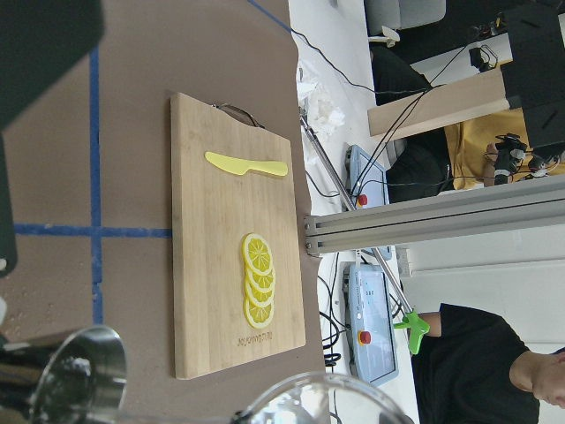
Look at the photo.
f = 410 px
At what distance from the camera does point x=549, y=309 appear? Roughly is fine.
211 cm

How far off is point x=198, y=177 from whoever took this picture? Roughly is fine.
50 cm

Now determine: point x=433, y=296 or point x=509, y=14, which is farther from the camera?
point x=433, y=296

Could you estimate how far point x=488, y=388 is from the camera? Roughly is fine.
142 cm

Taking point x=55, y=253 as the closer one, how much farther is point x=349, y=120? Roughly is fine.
84 cm

